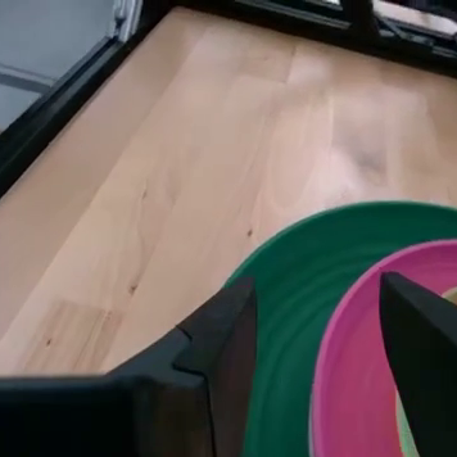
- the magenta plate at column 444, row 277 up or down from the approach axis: Down
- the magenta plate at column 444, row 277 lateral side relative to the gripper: Right
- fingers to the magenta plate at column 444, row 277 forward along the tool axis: 8.4 cm
